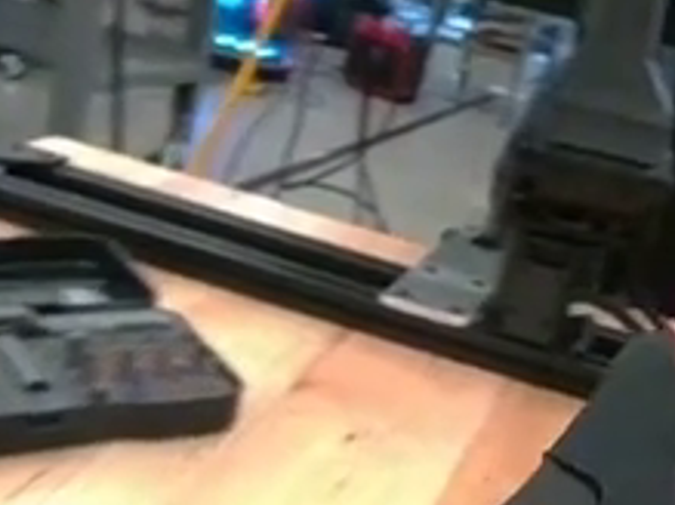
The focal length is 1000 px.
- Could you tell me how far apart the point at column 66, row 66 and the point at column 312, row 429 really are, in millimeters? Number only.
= 2694
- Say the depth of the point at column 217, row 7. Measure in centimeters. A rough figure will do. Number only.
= 354
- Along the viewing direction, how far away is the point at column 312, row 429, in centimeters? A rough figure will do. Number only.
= 48
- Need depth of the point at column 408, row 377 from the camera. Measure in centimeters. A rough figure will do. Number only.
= 55
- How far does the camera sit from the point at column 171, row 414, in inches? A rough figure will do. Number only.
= 18
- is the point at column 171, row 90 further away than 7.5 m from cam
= No
